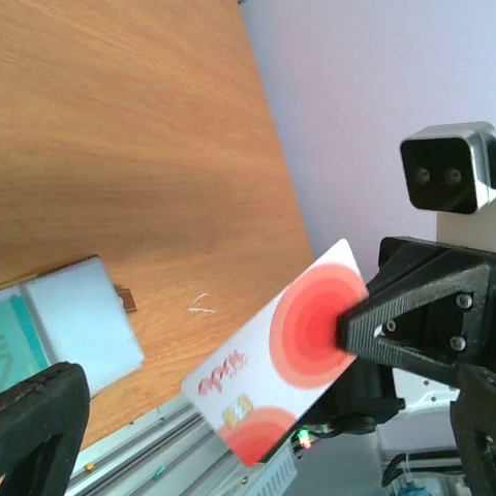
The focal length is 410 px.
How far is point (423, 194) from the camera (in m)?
0.219
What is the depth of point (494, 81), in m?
0.661
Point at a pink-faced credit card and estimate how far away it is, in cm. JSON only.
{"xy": [266, 376], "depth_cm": 15.4}
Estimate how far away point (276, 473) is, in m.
0.477
